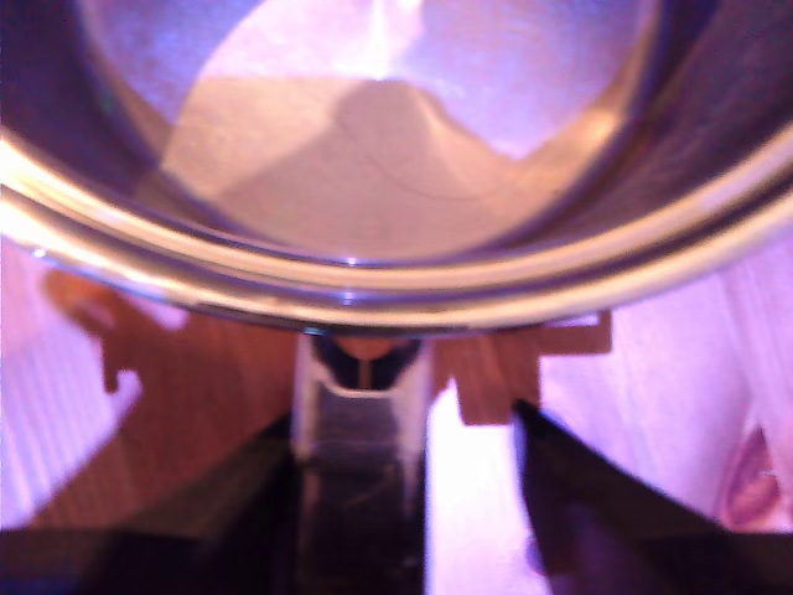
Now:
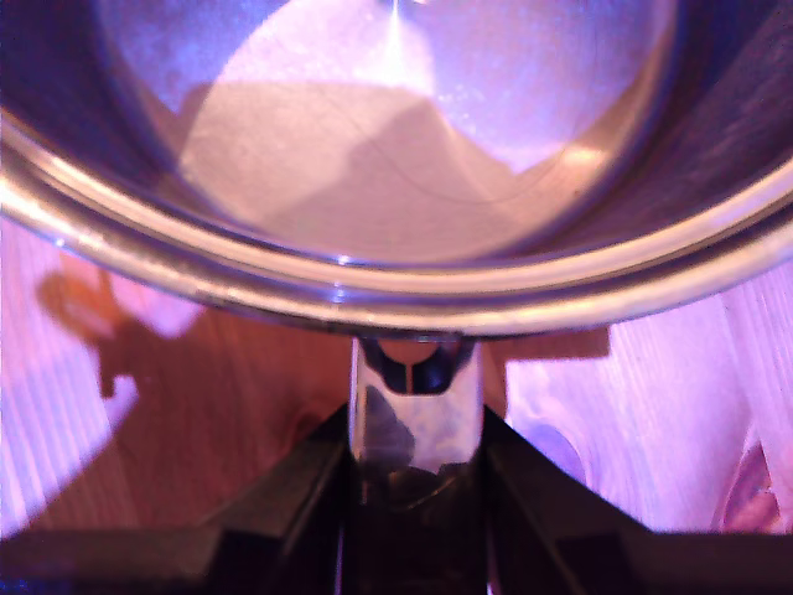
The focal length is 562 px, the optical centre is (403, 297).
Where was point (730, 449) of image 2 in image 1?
[731, 431]
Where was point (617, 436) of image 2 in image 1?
[618, 420]
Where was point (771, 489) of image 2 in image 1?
[772, 471]
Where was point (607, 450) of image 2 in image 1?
[608, 434]
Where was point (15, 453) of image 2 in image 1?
[18, 440]
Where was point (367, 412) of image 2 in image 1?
moved
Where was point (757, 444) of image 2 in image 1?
[758, 426]
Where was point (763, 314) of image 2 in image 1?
[764, 296]
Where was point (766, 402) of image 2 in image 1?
[767, 384]
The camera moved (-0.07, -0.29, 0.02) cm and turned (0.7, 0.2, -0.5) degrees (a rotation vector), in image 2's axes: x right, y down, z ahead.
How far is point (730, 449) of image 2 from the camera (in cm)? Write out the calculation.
Same point in image 1: (731, 431)
Lens distortion: small
With the camera's turn undone = (731, 431) rotated by (-0.7, -0.2, 0.5) degrees = (728, 441)
Shift in y = 441 - 449 = -8 px, too small to triangulate
Estimated depth: about 22.1 cm
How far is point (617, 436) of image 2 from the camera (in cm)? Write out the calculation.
Same point in image 1: (618, 420)
Lens distortion: small
With the camera's turn undone = (618, 420) rotated by (-0.7, -0.2, 0.5) degrees = (615, 429)
Shift in y = 429 - 436 = -7 px, too small to triangulate
Estimated depth: about 21.7 cm
